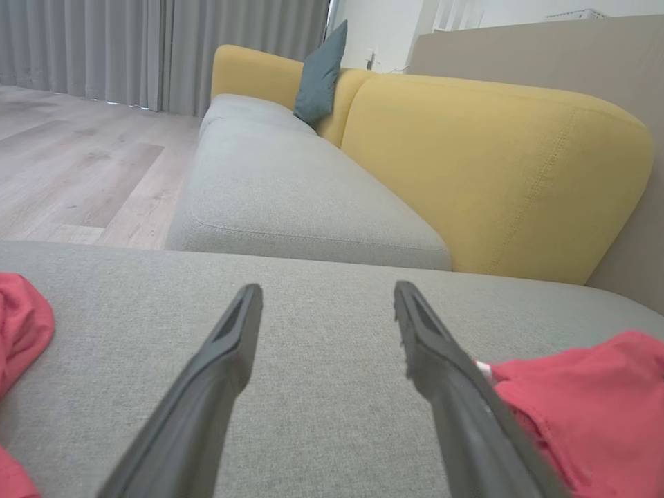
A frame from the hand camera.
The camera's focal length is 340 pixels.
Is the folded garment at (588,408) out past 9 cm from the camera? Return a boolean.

True

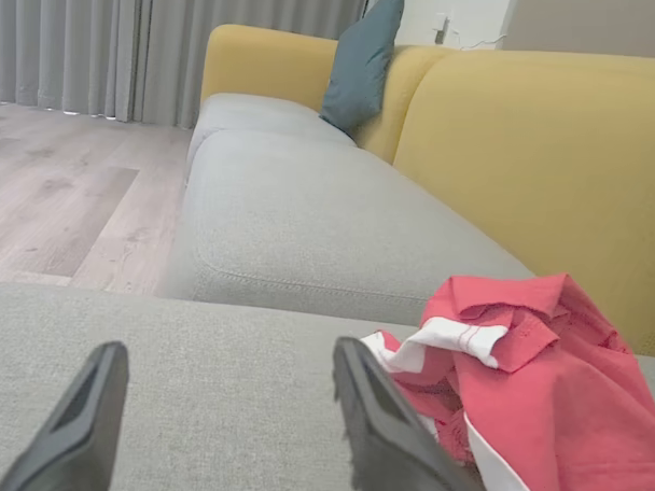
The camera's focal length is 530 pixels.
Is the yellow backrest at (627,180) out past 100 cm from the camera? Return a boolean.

False

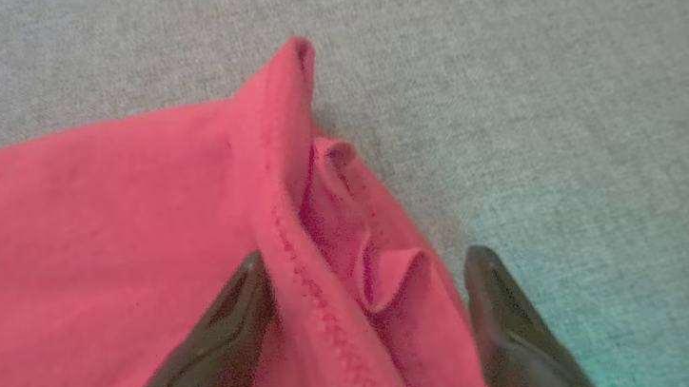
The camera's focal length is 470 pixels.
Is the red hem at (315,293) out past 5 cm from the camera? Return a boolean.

True

